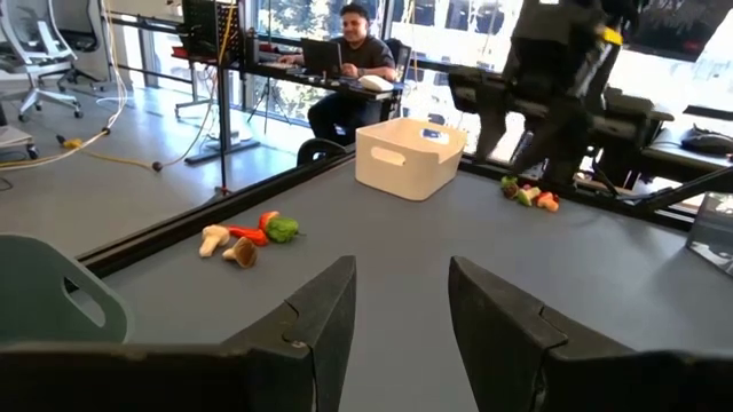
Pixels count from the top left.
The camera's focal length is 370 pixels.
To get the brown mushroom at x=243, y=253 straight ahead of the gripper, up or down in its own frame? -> Down
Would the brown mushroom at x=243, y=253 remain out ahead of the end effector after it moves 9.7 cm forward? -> Yep
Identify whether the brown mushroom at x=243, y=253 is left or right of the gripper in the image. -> Left
